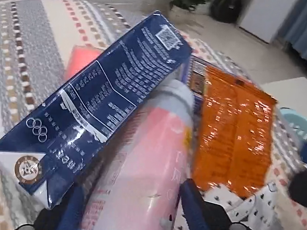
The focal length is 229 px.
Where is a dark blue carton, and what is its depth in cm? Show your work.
Pixel: (92, 111)
Opposite edges: (70, 79), (118, 131)
Apparent span = √((118 - 70)² + (131 - 79)²) = 71 px
True span ≈ 3.4 cm
Distance = focal length × true span / apparent span = 229 × 3.4 / 71 = 11.0 cm
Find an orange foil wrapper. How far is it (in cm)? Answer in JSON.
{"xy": [234, 137], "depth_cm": 17.7}
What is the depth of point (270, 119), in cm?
19.2
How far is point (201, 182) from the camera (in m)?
0.163
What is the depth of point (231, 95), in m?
0.189
